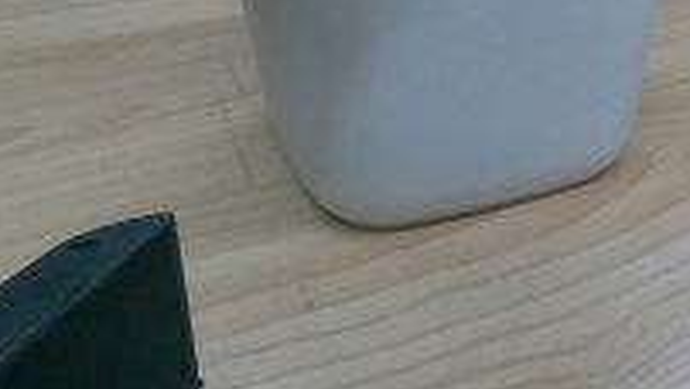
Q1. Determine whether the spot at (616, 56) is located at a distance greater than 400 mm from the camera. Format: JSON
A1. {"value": false}

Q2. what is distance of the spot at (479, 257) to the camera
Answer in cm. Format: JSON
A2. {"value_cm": 19.4}

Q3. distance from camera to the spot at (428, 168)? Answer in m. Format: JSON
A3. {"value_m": 0.193}

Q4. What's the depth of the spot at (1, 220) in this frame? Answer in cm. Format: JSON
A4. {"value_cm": 23.2}

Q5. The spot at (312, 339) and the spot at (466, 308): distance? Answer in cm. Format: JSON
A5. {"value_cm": 3.7}

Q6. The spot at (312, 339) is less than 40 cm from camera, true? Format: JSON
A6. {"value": true}

